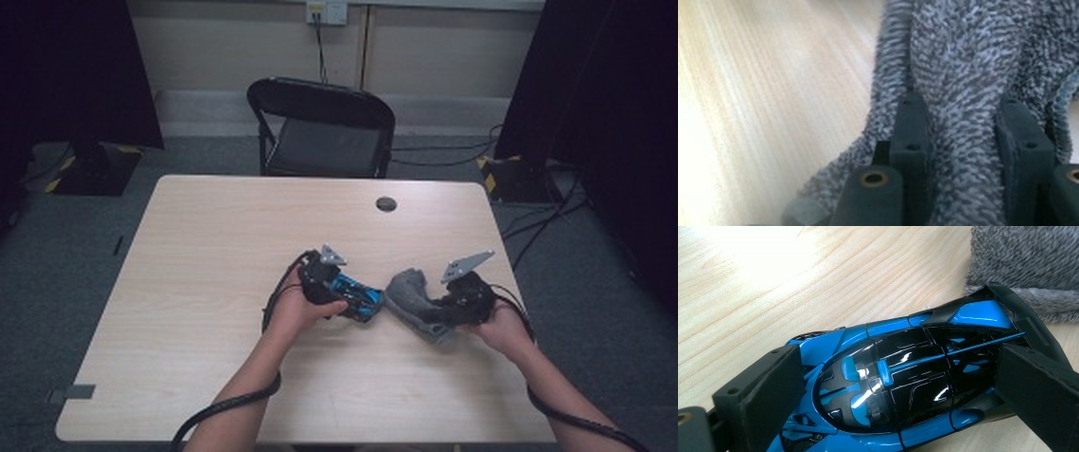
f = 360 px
**Question:** Which is nearest the camera out of the grey fluffy cloth at (1022, 28) and the spot at pixel (687, 59)? Answer in a sentence.
**Answer:** Of the two, the grey fluffy cloth at (1022, 28) and the spot at pixel (687, 59), the one nearest the camera is the grey fluffy cloth at (1022, 28).

**Question:** Depth check: which is nearer the camera, the spot at pixel (916, 66) or the spot at pixel (758, 189)? Answer in a sentence.
**Answer:** Between the spot at pixel (758, 189) and the spot at pixel (916, 66), the nearer to the camera turns out to be the spot at pixel (916, 66).

**Question:** If I'm looking through this camera, how far away is the spot at pixel (1014, 122)? Roughly is fine. Answer in a sentence.
**Answer:** By my estimate, the spot at pixel (1014, 122) is 69 millimetres from the camera.

**Question:** Give me the depth of the spot at pixel (773, 184). Roughly is fine. Tell me briefly.
**Answer:** The depth of the spot at pixel (773, 184) is 147 millimetres.

**Question:** How much distance separates the camera from the spot at pixel (1001, 103)? Roughly is fine. Answer in a sentence.
**Answer:** From the lens, the spot at pixel (1001, 103) is about 75 millimetres away.

**Question:** Straight-line distance, the spot at pixel (1001, 103) to the grey fluffy cloth at (1022, 28)? Roughly is fine. Answer in a sentence.
**Answer:** A string stretched from the spot at pixel (1001, 103) to the grey fluffy cloth at (1022, 28) would measure 20 millimetres.

